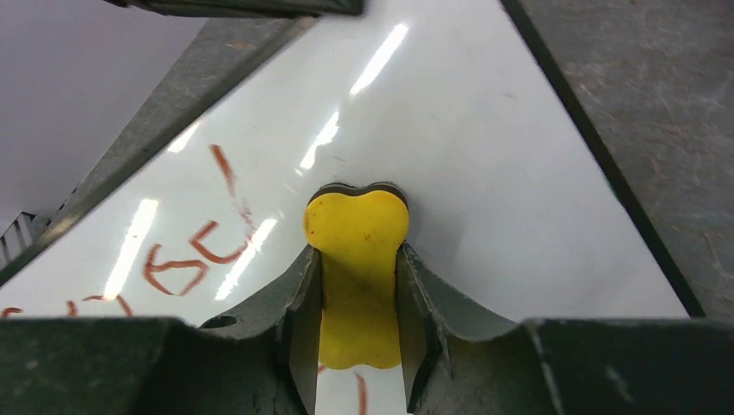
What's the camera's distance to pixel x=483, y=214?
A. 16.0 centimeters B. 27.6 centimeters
A
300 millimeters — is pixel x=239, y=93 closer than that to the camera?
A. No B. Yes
B
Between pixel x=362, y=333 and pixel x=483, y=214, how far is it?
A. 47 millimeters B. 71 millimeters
B
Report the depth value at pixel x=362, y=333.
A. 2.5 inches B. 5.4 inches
B
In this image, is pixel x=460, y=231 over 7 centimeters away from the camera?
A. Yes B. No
A
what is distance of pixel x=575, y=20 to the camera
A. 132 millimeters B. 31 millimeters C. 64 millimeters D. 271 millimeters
D
